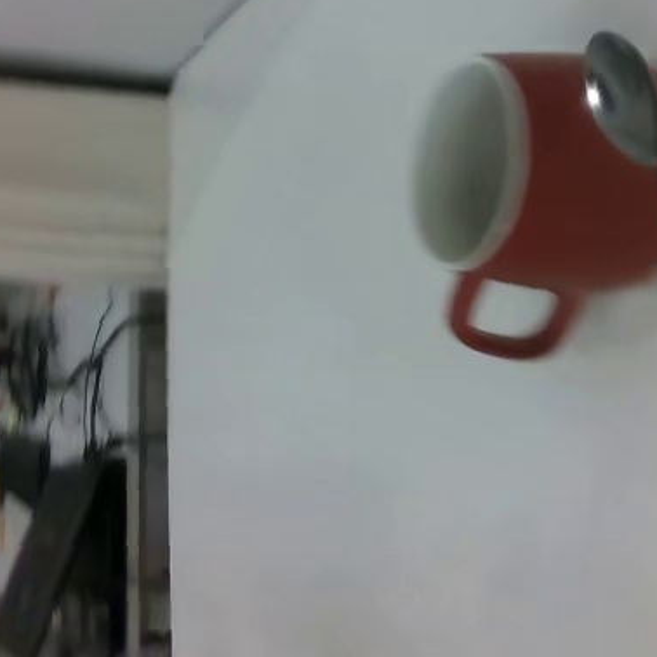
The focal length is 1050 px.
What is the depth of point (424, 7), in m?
0.588
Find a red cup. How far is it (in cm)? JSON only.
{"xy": [527, 200], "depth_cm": 34.6}
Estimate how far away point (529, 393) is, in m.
0.482
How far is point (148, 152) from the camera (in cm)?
97.8
